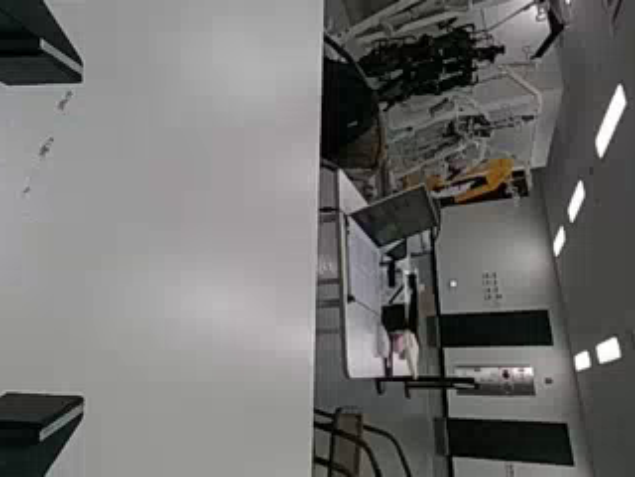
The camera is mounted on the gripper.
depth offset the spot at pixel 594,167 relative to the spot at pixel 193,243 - 5.4 m
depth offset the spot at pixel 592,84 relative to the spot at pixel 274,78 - 5.0 m
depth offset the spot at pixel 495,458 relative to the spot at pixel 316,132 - 7.3 m
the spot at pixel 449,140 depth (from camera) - 4.2 m
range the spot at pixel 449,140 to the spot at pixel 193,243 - 4.2 m
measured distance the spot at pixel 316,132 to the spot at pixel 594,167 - 6.2 m
